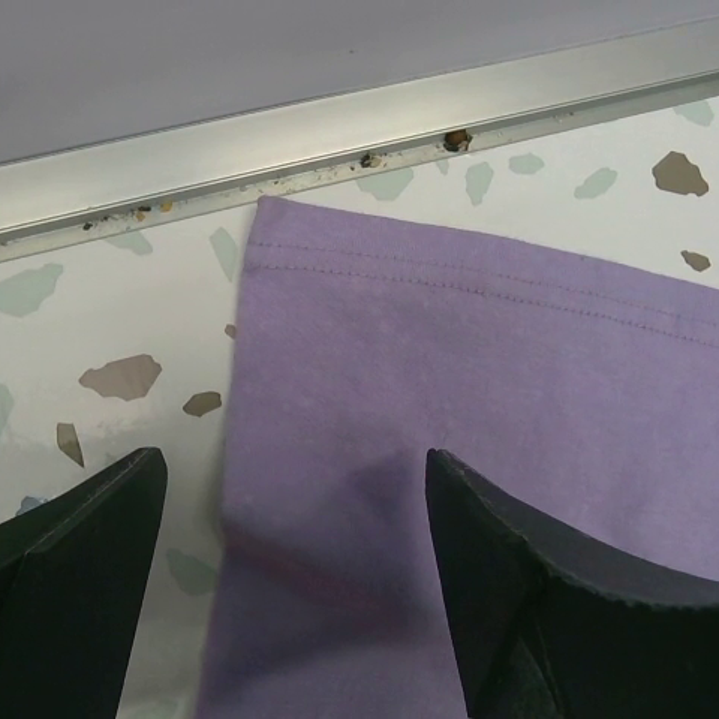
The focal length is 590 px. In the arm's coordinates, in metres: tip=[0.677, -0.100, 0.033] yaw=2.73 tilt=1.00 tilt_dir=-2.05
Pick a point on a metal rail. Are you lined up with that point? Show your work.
Metal rail: pixel (286, 143)
Where the gripper would land, going straight down: (290, 460)
Error right in the image ≈ -0.002 m
Error up in the image ≈ 0.096 m
Image right, in the arm's axes = (cos(yaw), sin(yaw)) = (cos(2.73), sin(2.73)) = (-0.916, 0.400)
Image up, in the arm's axes = (-sin(yaw), cos(yaw)) = (-0.400, -0.916)
Move = error right × image right + error up × image up = -0.002 × (-0.916, 0.400) + 0.096 × (-0.400, -0.916) = (-0.037, -0.089) m
Target = tip + move = (0.677, -0.100) + (-0.037, -0.089) = (0.640, -0.189) m
Distance to move = √((-0.037)² + (-0.089)²) = 0.096 m
Lined up (within 0.02 m)? 0.096 ≥ 0.02, so no
